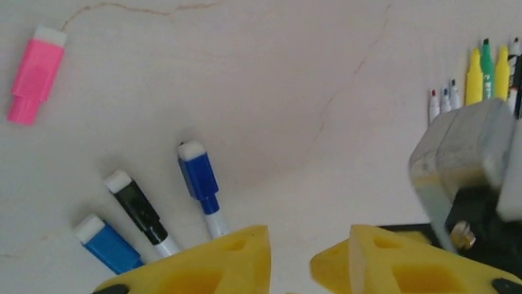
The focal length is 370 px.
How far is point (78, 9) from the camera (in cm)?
17.0
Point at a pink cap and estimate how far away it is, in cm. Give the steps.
Pixel: (37, 79)
Opposite edges: (19, 123), (52, 28)
Apparent span = sqrt((52 - 19)^2 + (123 - 28)^2) = 101 px
Actual span: about 4.1 cm
Depth = focal length * actual span / apparent span = 370 * 4.1 / 101 = 15.0 cm
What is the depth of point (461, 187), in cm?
9.5
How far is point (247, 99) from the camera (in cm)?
22.6
